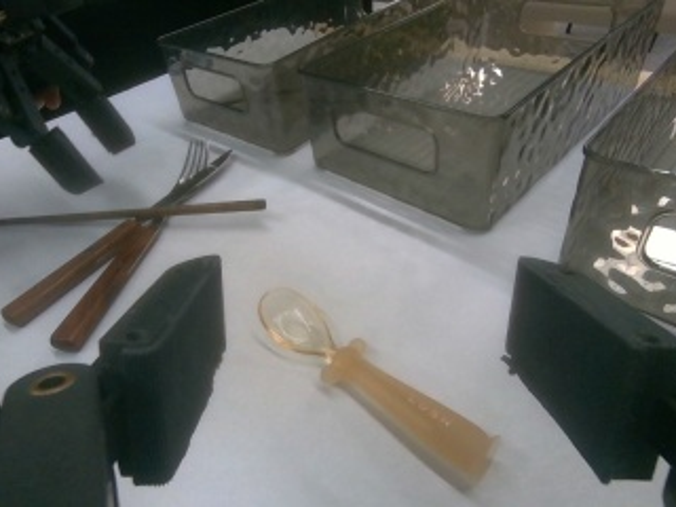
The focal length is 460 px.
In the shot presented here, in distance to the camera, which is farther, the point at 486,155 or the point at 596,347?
the point at 486,155

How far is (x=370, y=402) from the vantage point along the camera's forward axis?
0.207 meters

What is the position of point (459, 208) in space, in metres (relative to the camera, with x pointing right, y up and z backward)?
(0.073, 0.028, -0.281)

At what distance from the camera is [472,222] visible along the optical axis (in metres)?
0.281

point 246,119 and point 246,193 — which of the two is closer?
point 246,193

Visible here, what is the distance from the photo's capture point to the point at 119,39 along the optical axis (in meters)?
0.994

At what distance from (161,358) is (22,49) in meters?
0.308

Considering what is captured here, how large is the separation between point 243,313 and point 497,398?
136 mm

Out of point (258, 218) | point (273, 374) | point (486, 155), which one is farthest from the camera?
point (258, 218)

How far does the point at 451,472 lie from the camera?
18.2cm

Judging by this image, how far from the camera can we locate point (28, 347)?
25.3cm

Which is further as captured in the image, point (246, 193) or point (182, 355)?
point (246, 193)

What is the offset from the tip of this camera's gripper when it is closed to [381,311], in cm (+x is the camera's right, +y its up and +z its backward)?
(1.8, -2.5, -13.4)

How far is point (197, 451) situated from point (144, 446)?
0.144 metres

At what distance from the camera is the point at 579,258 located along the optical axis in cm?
23.3

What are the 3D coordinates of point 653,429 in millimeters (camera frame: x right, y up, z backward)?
(50, -28, -73)

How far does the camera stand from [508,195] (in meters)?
0.285

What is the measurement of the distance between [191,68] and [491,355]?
338 mm

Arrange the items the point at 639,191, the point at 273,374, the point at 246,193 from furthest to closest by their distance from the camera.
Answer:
the point at 246,193 → the point at 273,374 → the point at 639,191

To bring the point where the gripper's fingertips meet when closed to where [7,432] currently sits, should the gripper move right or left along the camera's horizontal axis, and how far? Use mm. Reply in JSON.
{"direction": "left", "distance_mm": 45}

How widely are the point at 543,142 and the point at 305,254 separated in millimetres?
166

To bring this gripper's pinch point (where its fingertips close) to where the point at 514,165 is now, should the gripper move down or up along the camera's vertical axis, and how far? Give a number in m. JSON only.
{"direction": "up", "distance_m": 0.058}

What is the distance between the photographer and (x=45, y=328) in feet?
0.861

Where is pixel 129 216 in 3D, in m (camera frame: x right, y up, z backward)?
(-0.153, 0.027, -0.333)

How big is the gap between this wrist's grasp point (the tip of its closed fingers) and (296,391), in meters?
0.121

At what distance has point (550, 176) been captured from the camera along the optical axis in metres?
0.322

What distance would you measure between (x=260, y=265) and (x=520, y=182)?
0.559 ft
